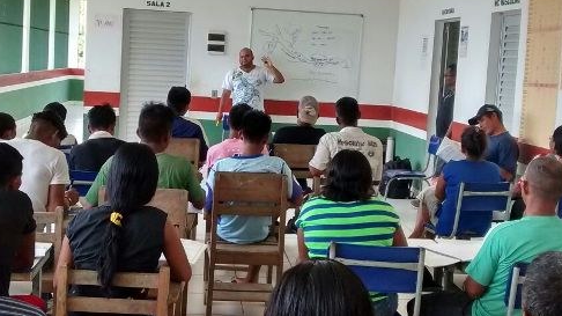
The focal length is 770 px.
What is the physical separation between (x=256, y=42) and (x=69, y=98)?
14585 mm

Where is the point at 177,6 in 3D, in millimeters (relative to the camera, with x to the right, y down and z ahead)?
(-1395, -2042, 10252)

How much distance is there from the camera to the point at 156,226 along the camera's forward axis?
2.96 meters

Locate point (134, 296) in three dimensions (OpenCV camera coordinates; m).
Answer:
(-0.56, 0.53, 2.95)

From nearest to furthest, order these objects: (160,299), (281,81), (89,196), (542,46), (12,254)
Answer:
(160,299) < (12,254) < (89,196) < (542,46) < (281,81)

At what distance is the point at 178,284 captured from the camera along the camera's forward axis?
10.1 ft

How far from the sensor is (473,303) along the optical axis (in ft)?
11.2

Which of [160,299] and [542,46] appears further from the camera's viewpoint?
[542,46]

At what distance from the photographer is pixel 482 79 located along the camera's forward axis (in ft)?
26.0

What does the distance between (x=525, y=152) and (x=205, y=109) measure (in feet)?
16.3

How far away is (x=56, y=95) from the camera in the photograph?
69.5 ft

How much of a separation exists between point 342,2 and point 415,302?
7686 millimetres

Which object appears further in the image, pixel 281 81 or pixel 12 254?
pixel 281 81

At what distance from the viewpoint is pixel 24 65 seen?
17.2m

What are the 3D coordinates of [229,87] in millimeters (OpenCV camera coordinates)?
(-649, -889, 9625)

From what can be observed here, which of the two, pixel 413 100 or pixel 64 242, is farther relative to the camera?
pixel 413 100

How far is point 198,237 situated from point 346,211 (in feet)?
11.1

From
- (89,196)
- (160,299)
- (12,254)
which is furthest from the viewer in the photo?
(89,196)

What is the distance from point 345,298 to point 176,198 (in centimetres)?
239

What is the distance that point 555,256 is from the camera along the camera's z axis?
1986mm

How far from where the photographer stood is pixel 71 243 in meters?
2.96

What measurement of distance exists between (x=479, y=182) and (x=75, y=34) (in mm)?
22253

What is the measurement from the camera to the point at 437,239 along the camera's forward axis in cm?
408
